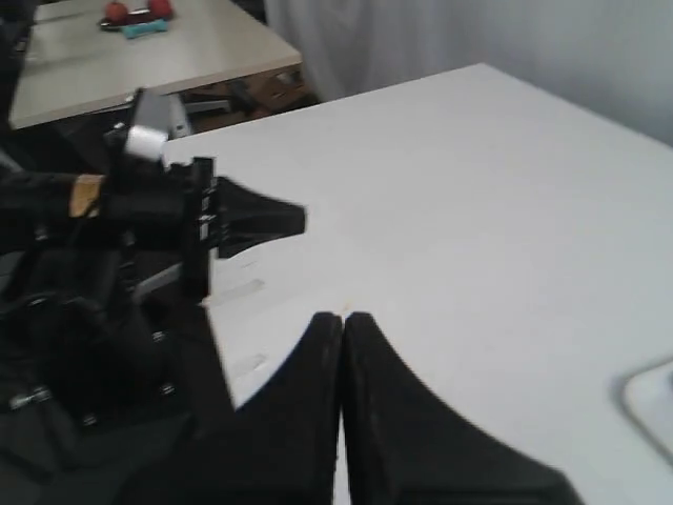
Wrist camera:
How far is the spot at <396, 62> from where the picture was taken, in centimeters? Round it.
140 centimeters.
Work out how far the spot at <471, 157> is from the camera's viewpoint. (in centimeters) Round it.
80 centimeters.
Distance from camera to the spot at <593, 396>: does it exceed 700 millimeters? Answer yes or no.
No.
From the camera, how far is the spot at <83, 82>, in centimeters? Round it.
130 centimeters.
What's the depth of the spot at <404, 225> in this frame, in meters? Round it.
0.68 meters.
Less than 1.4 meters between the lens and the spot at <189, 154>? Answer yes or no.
Yes.
